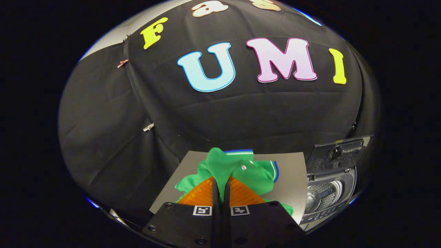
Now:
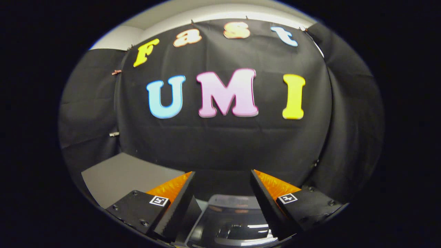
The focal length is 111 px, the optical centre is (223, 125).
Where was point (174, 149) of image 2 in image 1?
[232, 123]
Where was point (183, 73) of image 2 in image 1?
[225, 40]
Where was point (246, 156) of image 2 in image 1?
[305, 120]
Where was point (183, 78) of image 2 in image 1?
[227, 44]
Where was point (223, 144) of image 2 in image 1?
[287, 110]
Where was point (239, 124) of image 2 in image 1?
[300, 89]
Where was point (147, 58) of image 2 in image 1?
[161, 35]
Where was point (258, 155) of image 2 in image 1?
[315, 118]
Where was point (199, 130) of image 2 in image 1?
[262, 98]
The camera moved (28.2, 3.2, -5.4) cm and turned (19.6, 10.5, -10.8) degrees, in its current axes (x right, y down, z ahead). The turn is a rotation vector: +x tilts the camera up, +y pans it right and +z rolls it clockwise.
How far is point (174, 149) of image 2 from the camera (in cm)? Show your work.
In image 1: (232, 123)
Lens distortion: too large to triangulate
Depth by eye: about 78.1 cm
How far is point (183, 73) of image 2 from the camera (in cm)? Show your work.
In image 1: (225, 40)
Lens distortion: too large to triangulate
Depth by eye: about 63.5 cm
